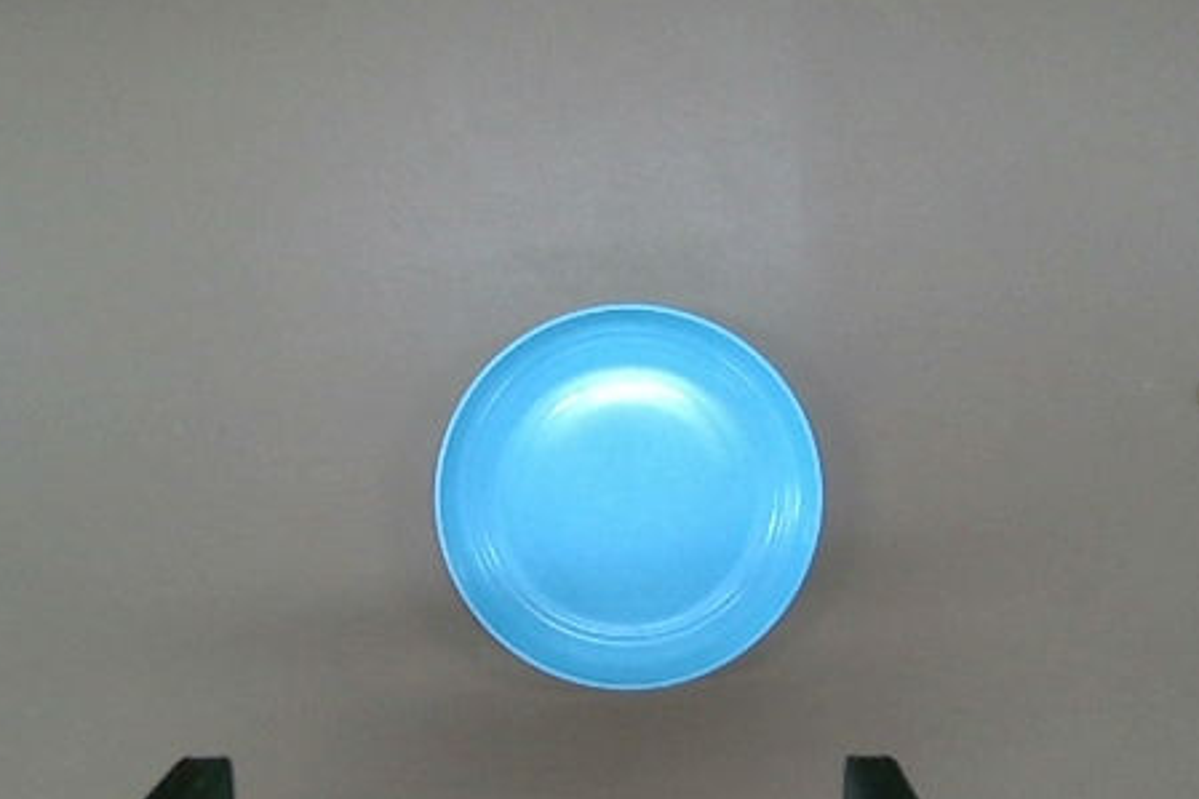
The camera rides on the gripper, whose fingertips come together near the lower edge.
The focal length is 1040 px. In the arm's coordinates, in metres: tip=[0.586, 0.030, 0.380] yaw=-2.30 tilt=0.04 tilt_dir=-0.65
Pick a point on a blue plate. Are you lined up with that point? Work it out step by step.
Blue plate: pixel (631, 482)
Going straight down, the gripper lands at: (591, 474)
Error right in the picture ~ 0.020 m
Error up in the picture ~ -0.005 m
Picture right, in the arm's axes = (cos(yaw), sin(yaw)) = (cos(-2.30), sin(-2.30)) = (-0.666, -0.746)
Picture up, in the arm's axes = (-sin(yaw), cos(yaw)) = (0.746, -0.666)
Move = error right * picture right + error up * picture up = 0.020 * (-0.666, -0.746) + (-0.005) * (0.746, -0.666) = (-0.017, -0.012) m
New position = tip + move = (0.586, 0.030) + (-0.017, -0.012) = (0.569, 0.018) m
Distance to move = sqrt((-0.017)**2 + (-0.012)**2) = 0.021 m
Lined up (within 0.02 m)? 0.021 >= 0.02, so no
